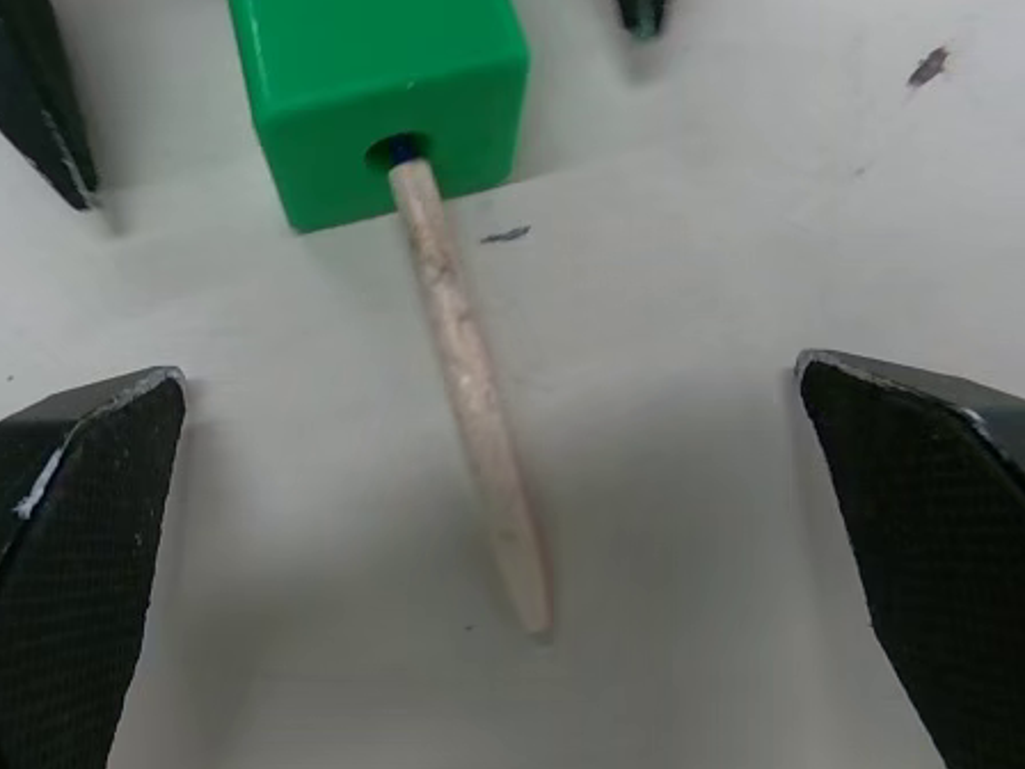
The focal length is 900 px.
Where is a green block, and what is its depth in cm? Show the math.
Position in the image: (378, 33)
Endpoints: (246, 68), (512, 7)
Span in pixels = sqrt((512 - 246)^2 + (68 - 7)^2) = 273 px
Real span: about 2.8 cm
Distance from the camera = focal length * real span / span in pixels = 900 * 2.8 / 273 = 9.2 cm
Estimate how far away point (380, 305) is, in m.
0.11
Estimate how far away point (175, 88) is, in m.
0.12
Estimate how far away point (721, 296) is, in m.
0.11
